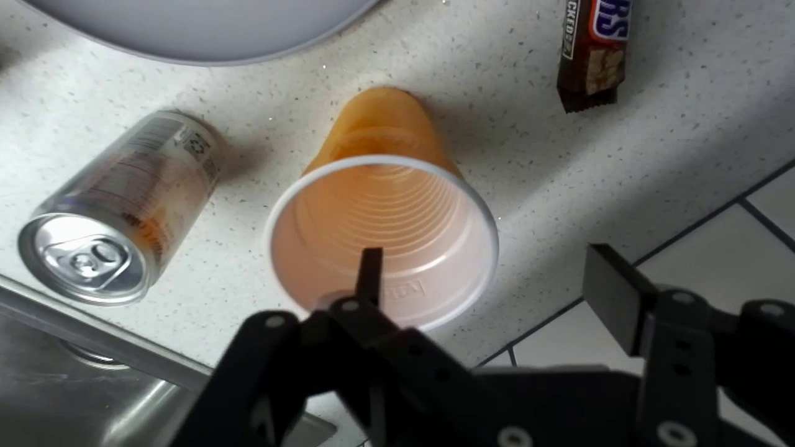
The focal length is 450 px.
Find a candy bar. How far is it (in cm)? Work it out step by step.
Location: (592, 56)
Edges: (561, 52), (625, 59)
Span in the image = sqrt((625 - 561)^2 + (59 - 52)^2) = 64 px
Real span ≈ 3.2 cm
Distance from the camera = focal length * real span / span in the image = 450 * 3.2 / 64 = 22.5 cm
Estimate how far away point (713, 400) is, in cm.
7.6
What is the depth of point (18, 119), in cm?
26.7
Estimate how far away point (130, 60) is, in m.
0.249
